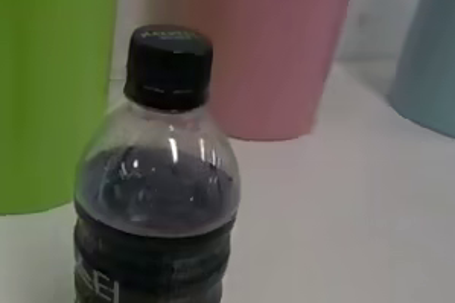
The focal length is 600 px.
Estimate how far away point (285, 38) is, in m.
0.49
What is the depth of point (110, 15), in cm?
39.6
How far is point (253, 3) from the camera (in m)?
0.48
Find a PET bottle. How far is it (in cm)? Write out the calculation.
Pixel: (155, 241)
Edge pixels: (74, 211), (230, 239)
Size in the image = √((230 − 74)² + (239 − 211)²) = 158 px
Actual size ≈ 6.4 cm
Depth = focal length × actual size / size in the image = 600 × 6.4 / 158 = 24.3 cm
